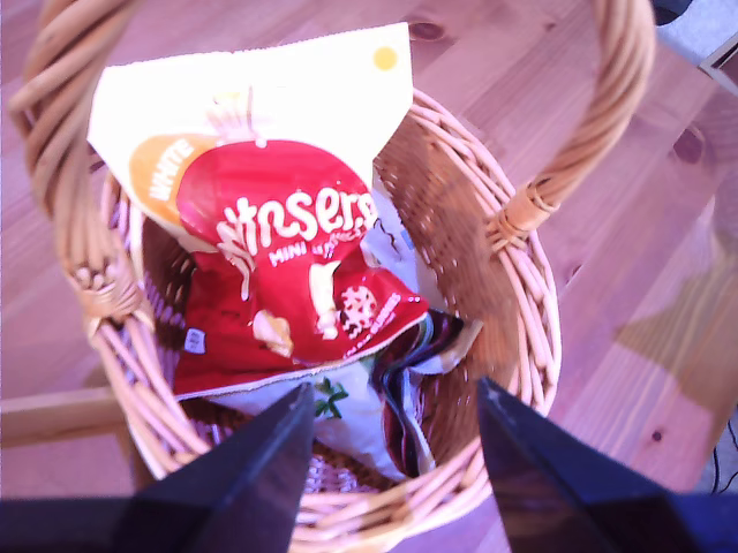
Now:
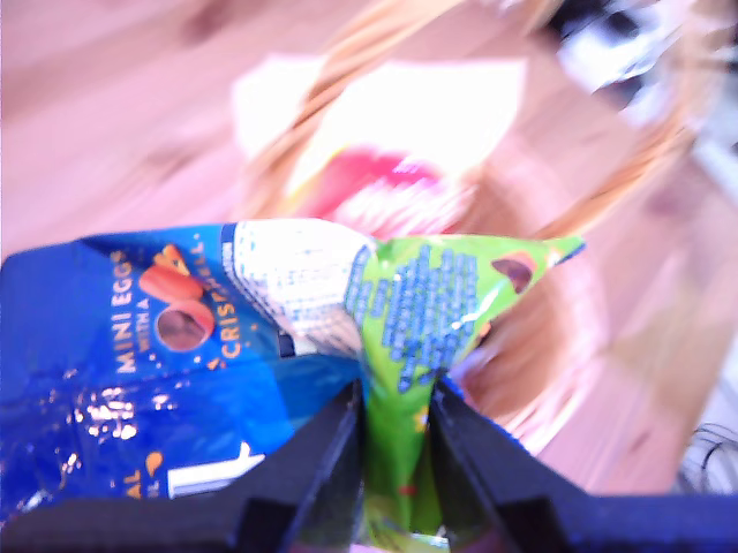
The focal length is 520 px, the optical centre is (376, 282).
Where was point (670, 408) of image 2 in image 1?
[692, 404]
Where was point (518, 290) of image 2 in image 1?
moved
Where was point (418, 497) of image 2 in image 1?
moved
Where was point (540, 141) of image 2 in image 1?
[536, 82]
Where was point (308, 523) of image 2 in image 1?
on the gripper
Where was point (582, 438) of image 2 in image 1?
hidden
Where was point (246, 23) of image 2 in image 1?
out of view
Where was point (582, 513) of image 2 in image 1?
on the gripper
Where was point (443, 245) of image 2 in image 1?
moved
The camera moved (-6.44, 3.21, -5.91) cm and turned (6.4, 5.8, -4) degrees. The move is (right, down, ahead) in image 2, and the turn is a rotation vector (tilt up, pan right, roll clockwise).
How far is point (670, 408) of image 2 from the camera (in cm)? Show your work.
Match in image 1: (692, 404)
Lens distortion: small
Corrected for the turn = (692, 404) rotated by (-6.4, -5.8, 4) degrees = (622, 479)
Disparity in y = 479 - 408 = 71 px
Pixels from centre = 479 - 282 = 197 px
Depth = (focal length * move down - pixels from centre * move ahead) / disparity = (520 * 3.21 - 197 * (-5.91)) / 71 = (1669.2 - (-1164.27)) / 71 = 2833.47 / 71 = 39.9 cm
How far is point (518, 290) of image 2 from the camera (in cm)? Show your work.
Match in image 1: it moved, so can't triangulate
Depth ~ 10.1 cm
